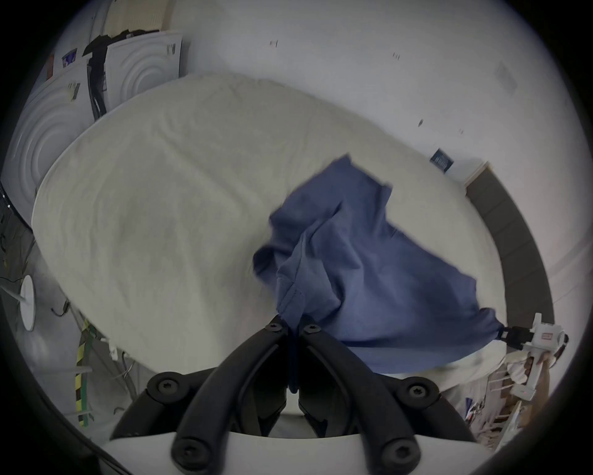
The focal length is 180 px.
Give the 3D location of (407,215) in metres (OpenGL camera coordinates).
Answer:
(0.276, 0.059, -0.383)

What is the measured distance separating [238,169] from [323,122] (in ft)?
1.376

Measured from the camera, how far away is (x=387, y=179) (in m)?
0.440

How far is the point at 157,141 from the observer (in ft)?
0.862

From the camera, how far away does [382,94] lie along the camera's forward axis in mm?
699

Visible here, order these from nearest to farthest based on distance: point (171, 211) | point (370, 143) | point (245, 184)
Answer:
point (171, 211) → point (245, 184) → point (370, 143)

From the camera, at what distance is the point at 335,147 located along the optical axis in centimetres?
43.6

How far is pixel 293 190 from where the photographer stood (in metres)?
0.294

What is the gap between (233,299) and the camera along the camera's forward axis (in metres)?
0.187

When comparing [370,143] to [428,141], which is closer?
[370,143]

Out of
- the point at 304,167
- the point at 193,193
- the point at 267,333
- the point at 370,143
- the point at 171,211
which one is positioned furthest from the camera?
the point at 370,143

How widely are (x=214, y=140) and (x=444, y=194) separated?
89.9cm

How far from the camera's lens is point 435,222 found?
16.82 inches

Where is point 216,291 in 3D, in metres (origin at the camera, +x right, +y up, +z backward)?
(-0.093, -0.061, -0.185)

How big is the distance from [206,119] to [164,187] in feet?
0.825

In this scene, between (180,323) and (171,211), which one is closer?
(180,323)

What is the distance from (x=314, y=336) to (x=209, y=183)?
26.7 cm

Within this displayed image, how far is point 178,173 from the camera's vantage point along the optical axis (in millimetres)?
242

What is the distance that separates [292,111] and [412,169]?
51.9cm

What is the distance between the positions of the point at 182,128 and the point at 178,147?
86mm

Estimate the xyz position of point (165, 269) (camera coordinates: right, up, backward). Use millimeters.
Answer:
(-161, -38, -175)

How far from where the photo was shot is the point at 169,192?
8.75 inches

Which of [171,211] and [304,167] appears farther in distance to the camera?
[304,167]
